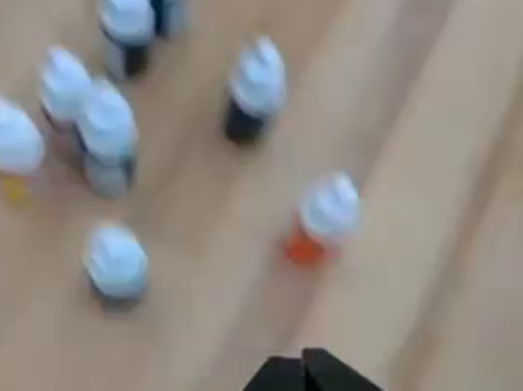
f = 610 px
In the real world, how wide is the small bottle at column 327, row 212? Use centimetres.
approximately 1.9 centimetres
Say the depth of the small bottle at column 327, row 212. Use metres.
approximately 0.193 metres
